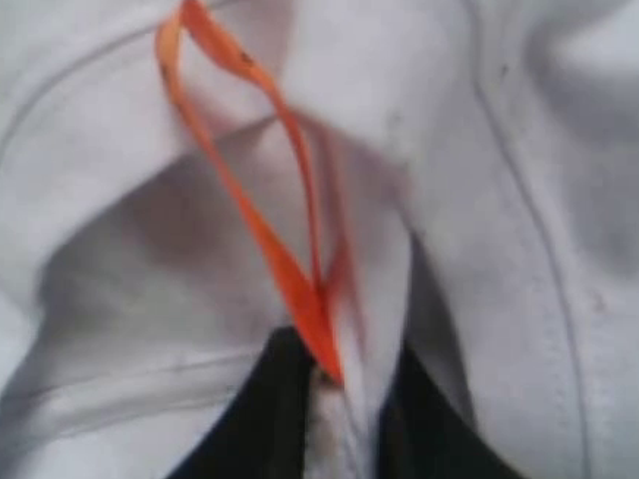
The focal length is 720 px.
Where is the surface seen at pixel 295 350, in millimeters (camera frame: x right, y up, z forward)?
(-4, -16, 107)

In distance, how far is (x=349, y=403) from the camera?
9.3cm

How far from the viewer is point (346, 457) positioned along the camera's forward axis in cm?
8.8

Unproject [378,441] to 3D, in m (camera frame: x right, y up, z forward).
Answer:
(0.007, -0.023, 0.084)

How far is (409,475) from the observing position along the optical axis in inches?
3.00

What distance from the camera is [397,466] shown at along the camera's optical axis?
78mm

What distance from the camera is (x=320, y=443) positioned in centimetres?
8.7

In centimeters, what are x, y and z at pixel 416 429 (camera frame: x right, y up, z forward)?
(1.1, -2.2, 8.5)

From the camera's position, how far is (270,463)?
0.258 feet

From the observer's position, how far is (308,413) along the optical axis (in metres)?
0.091

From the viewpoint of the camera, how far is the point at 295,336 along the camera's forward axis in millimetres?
108

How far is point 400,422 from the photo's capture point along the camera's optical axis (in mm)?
86
